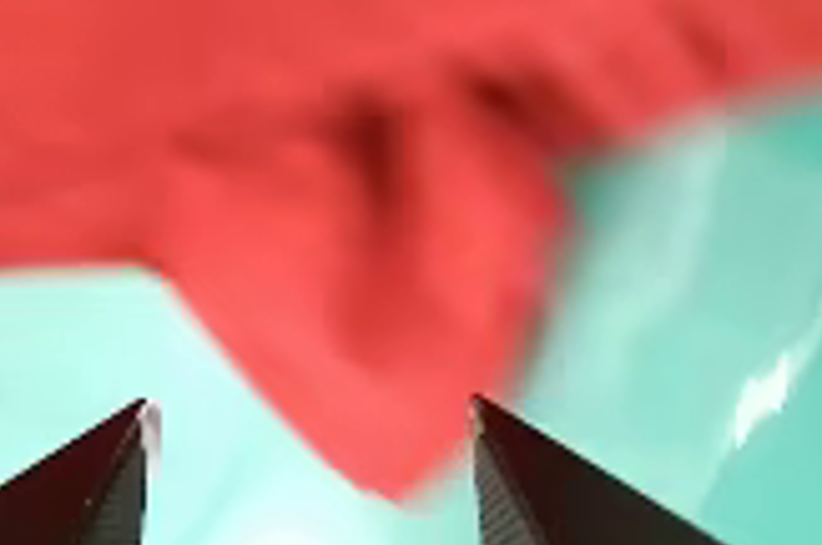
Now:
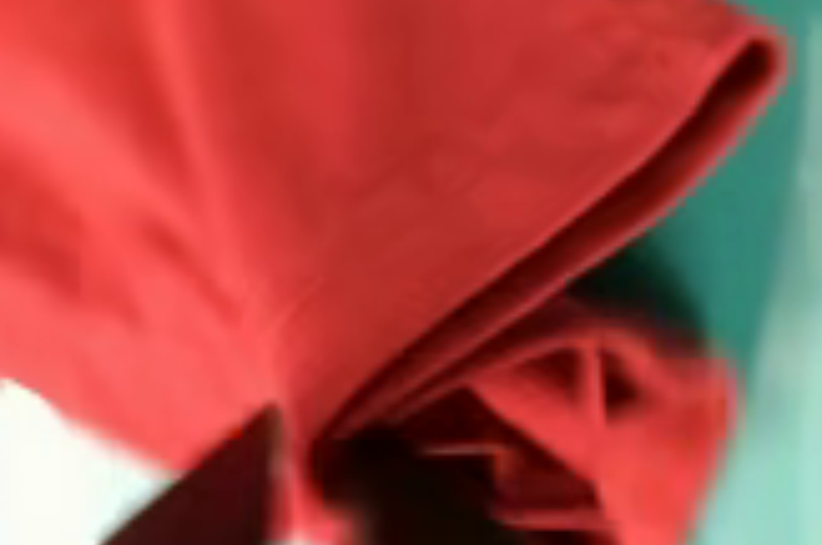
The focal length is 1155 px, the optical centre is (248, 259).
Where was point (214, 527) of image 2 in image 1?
on the gripper
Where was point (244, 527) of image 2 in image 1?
on the gripper
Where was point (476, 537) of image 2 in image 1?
on the gripper
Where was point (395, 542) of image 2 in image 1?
on the gripper
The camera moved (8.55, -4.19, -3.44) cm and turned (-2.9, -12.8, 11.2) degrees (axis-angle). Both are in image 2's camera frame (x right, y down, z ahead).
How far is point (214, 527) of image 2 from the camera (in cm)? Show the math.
In image 1: it moves with the camera, so can't triangulate
Depth ~ 12.4 cm
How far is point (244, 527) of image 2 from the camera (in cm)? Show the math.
In image 1: it moves with the camera, so can't triangulate
Depth ~ 12.9 cm
